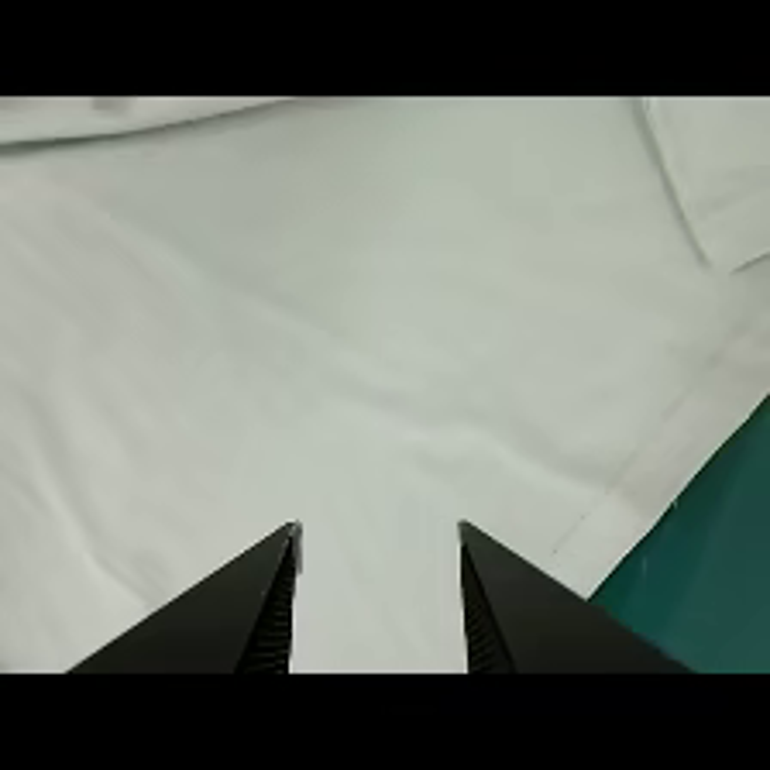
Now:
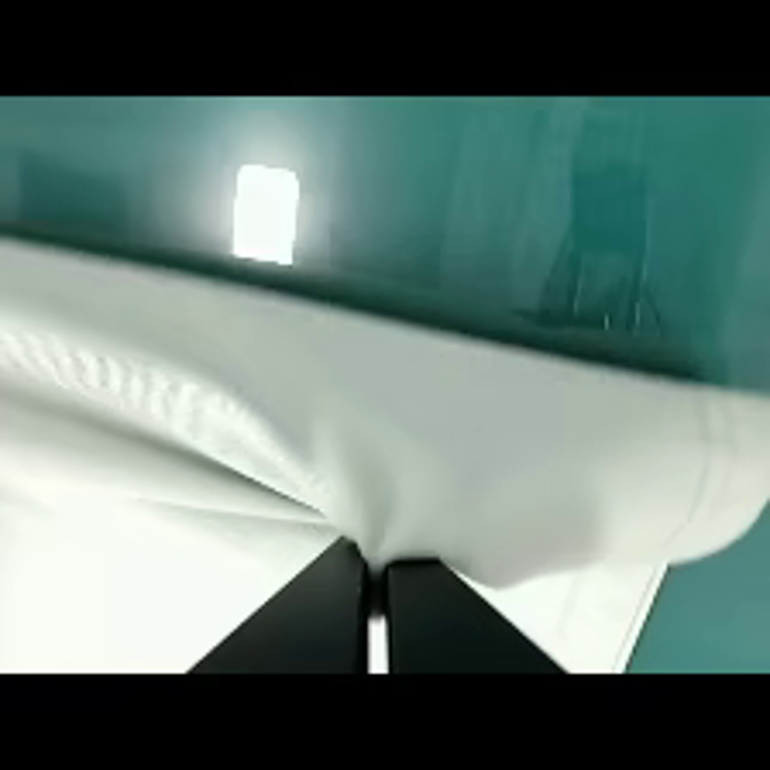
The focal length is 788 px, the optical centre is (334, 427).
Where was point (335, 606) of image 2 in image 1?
on the gripper
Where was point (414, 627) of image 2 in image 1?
on the gripper
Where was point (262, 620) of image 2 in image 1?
on the gripper
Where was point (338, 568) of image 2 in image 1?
on the gripper
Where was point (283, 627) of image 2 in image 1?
on the gripper
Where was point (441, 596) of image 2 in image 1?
on the gripper
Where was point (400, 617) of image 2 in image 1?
on the gripper
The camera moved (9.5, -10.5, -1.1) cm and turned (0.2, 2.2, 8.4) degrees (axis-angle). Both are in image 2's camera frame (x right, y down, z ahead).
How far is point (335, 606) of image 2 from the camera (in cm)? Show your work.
Match in image 1: it moves with the camera, so can't triangulate
Depth by eye: about 12.5 cm
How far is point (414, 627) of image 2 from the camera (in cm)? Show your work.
Match in image 1: it moves with the camera, so can't triangulate
Depth by eye: about 12.2 cm
